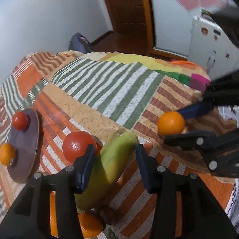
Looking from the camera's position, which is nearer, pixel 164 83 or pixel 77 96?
pixel 164 83

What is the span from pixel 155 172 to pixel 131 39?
1832mm

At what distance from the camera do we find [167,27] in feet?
2.354

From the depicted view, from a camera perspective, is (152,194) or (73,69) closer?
(152,194)

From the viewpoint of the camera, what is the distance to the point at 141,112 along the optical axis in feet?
0.536

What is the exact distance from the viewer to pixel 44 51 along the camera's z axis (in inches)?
35.50

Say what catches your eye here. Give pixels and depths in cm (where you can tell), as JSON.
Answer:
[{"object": "brown fruit", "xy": [108, 214], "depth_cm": 8.8}, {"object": "white fridge", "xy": [212, 46]}, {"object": "green-yellow fruit", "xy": [111, 167], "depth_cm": 10.2}, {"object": "bigger tomato", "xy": [78, 145], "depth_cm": 11.6}, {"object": "orange", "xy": [7, 154]}, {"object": "brown plate", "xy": [26, 147], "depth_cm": 19.0}]

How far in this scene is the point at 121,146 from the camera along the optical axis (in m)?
0.113

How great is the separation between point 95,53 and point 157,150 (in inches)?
13.56

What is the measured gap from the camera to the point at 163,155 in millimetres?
137

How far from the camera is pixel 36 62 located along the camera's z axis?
36.8 cm

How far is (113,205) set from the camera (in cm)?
10.2

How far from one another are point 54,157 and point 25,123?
0.143 m

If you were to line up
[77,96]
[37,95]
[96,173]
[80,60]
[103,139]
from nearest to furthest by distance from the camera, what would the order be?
1. [96,173]
2. [103,139]
3. [77,96]
4. [37,95]
5. [80,60]

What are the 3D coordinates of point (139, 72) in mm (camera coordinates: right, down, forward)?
(37, -84, 188)

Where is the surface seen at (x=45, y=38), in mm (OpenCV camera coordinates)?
(-835, -917, 816)

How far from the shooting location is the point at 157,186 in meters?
0.062

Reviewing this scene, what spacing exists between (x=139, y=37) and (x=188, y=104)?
175.6 centimetres
